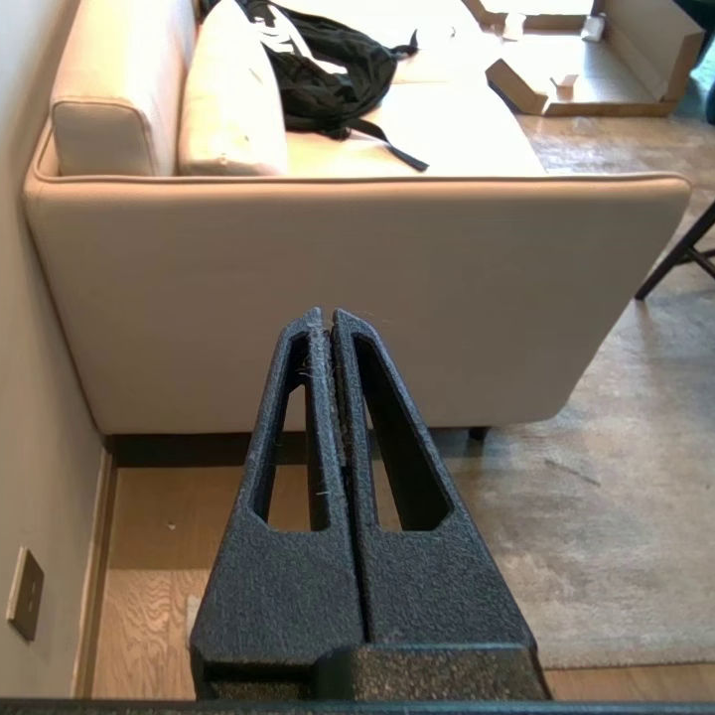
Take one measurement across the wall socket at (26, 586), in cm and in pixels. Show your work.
Physical size ≈ 8.5 cm
Opposite edges: (19, 633), (32, 556)
Size in the image = √((32 − 19)² + (633 − 556)²) = 78 px
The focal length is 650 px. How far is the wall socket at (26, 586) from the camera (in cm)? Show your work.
Distance = focal length × physical size / size in the image = 650 × 8.5 / 78 = 70.8 cm
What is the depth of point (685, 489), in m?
1.281
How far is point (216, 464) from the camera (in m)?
1.295
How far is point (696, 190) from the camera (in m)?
1.927
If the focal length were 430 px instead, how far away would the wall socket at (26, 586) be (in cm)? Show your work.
Distance = focal length × physical size / size in the image = 430 × 8.5 / 78 = 46.9 cm
